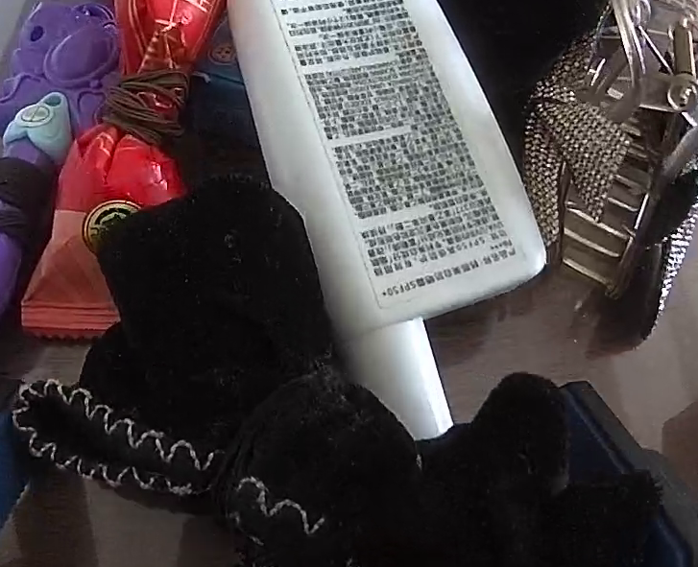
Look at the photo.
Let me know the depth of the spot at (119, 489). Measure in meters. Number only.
0.104
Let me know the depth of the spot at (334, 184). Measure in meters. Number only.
0.106
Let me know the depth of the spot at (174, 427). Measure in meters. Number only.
0.079
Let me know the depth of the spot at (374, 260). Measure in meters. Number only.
0.104
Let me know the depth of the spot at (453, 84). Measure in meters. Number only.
0.115
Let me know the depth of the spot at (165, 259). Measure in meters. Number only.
0.084
